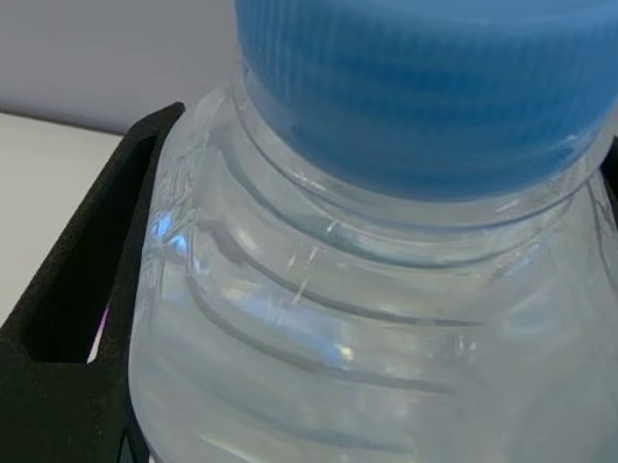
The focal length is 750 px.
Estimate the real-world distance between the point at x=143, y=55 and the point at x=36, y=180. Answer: ~80 mm
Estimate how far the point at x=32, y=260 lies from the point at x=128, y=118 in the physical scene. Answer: ~77 mm
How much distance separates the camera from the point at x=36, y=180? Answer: ~334 mm
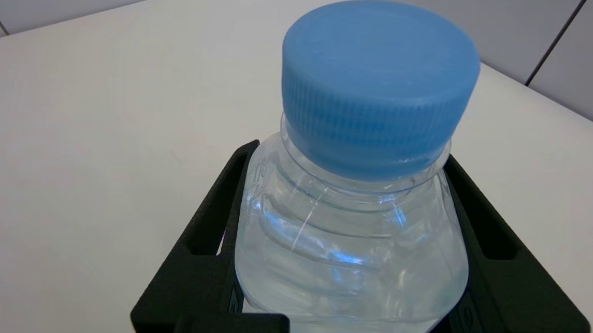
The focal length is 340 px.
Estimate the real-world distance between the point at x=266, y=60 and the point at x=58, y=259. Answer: ~293 mm
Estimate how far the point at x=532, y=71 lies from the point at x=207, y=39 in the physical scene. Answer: ~388 mm
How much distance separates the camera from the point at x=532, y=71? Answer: ~357 mm
